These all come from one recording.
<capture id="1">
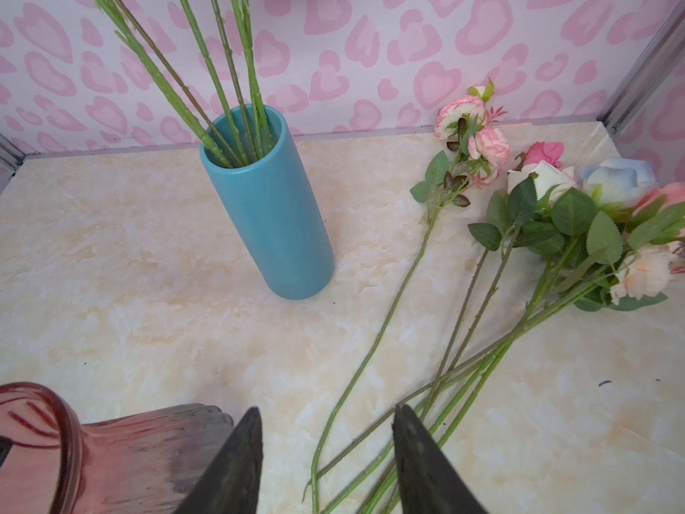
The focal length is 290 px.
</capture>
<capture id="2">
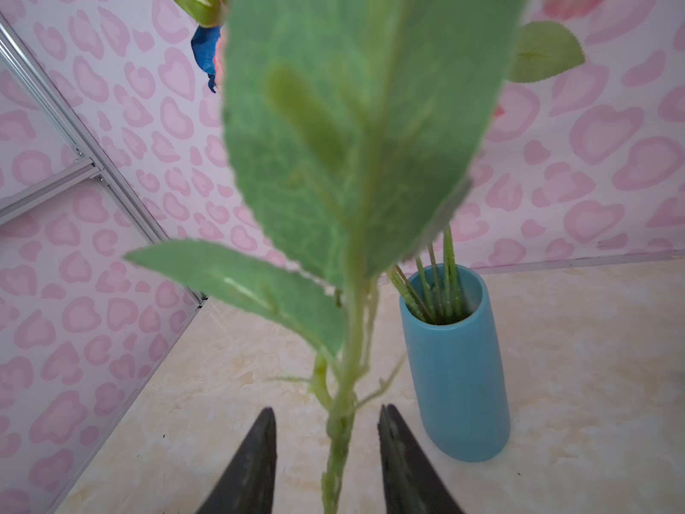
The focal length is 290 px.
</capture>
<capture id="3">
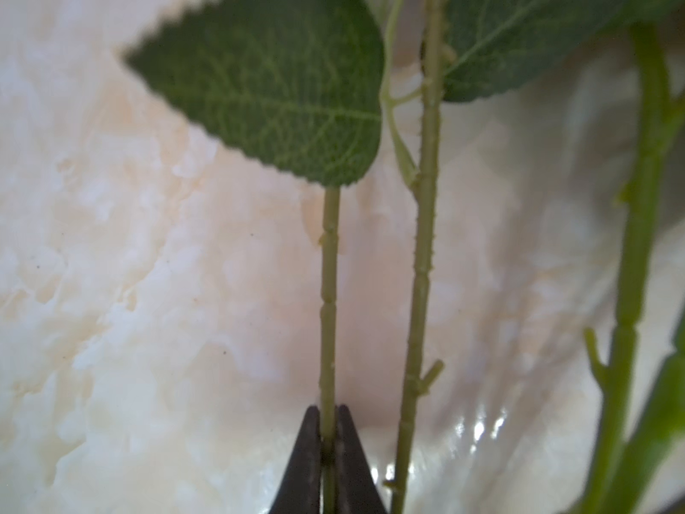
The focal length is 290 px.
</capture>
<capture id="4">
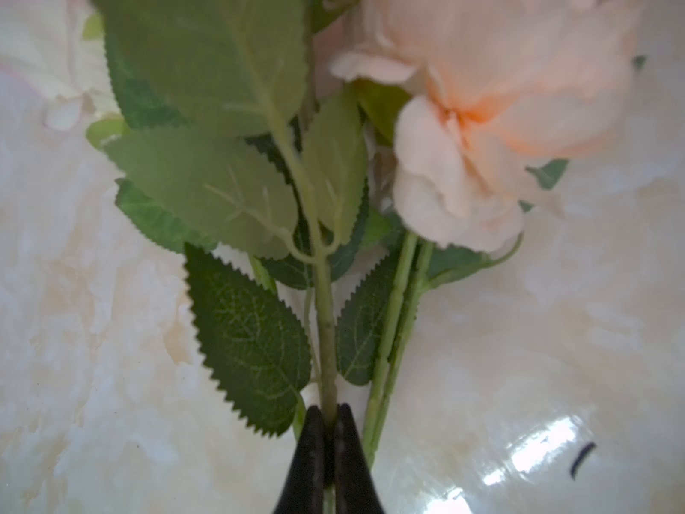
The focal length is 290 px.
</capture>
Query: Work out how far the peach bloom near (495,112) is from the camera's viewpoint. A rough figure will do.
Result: 60 mm.
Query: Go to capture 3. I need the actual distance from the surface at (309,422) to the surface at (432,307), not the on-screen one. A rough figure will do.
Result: 50 mm.
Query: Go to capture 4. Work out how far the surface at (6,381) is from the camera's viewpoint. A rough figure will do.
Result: 163 mm.
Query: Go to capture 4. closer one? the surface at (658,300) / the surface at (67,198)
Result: The surface at (658,300).
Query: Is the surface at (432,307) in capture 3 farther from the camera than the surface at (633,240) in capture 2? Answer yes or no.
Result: No.
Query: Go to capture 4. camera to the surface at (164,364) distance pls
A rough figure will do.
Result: 141 mm.
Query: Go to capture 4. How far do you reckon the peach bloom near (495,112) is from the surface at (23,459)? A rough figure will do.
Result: 281 mm.
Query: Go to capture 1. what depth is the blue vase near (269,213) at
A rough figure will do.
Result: 236 mm.
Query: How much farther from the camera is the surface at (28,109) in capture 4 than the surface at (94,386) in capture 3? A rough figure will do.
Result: 53 mm.
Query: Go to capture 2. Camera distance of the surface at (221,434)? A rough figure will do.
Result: 458 mm.
